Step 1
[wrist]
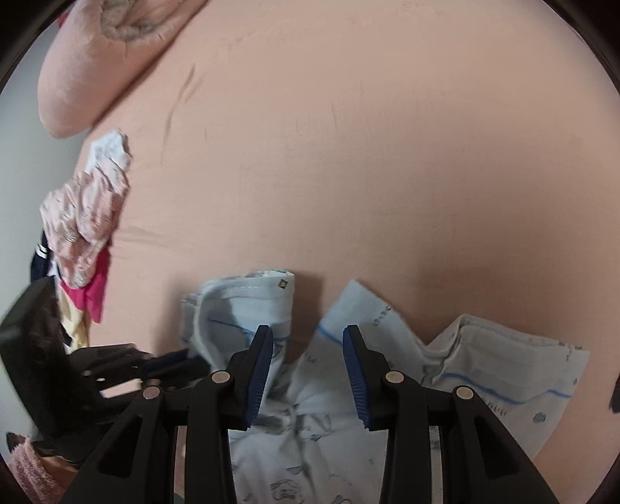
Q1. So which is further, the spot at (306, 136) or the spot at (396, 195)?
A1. That's the spot at (306, 136).

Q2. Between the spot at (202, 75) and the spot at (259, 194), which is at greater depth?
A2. Farther: the spot at (202, 75)

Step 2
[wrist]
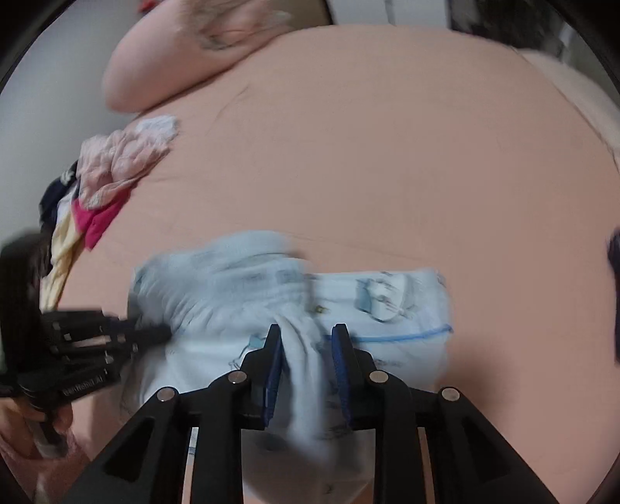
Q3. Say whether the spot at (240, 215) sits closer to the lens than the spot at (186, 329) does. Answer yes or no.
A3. No

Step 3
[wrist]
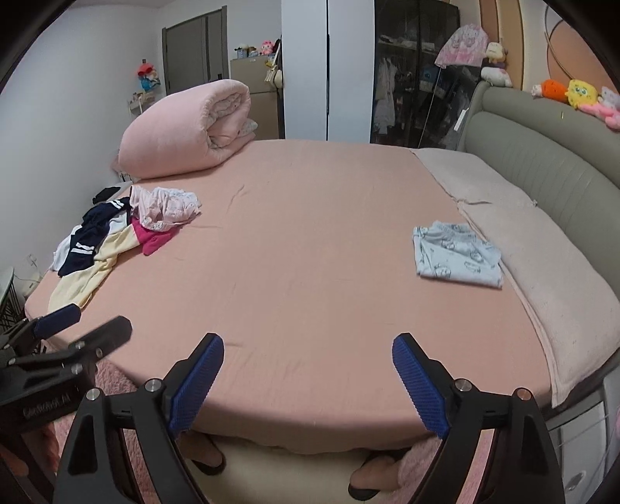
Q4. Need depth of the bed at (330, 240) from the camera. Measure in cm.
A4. 56.9 cm, roughly.

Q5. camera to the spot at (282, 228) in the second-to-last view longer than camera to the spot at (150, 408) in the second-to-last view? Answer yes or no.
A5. Yes

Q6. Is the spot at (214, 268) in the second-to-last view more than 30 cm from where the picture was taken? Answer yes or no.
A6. No

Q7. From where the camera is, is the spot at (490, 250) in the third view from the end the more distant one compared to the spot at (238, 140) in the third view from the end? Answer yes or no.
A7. No

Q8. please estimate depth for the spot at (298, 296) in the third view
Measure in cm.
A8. That's 44.0 cm.

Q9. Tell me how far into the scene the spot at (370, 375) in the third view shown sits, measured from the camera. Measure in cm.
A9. The spot at (370, 375) in the third view shown sits about 32.3 cm away.

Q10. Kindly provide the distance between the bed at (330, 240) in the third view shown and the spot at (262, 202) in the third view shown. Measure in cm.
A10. They're about 28.2 cm apart.

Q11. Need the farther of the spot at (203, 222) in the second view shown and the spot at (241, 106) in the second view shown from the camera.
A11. Probably the spot at (241, 106) in the second view shown.

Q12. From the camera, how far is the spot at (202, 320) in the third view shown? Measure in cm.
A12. Maybe 39.5 cm.

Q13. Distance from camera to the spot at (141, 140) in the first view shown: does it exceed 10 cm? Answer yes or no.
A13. Yes

